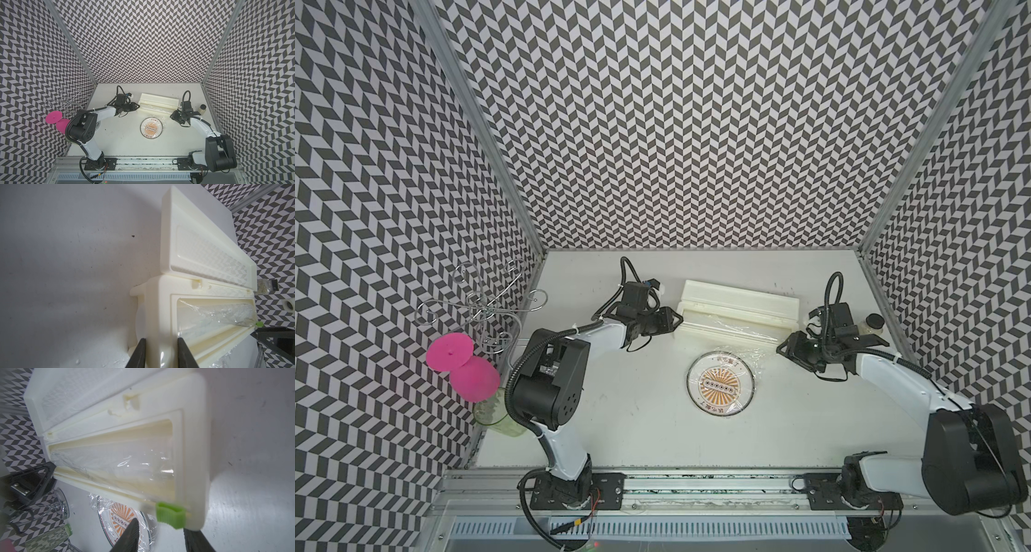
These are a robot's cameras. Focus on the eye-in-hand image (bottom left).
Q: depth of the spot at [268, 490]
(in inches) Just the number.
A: 4.1
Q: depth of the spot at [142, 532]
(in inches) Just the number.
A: 8.1
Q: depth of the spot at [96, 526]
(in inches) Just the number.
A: 13.3
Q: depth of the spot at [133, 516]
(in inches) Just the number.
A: 8.4
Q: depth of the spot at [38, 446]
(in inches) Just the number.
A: 21.5
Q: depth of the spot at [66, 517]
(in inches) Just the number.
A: 20.1
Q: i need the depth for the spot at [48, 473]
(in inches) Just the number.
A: 8.2
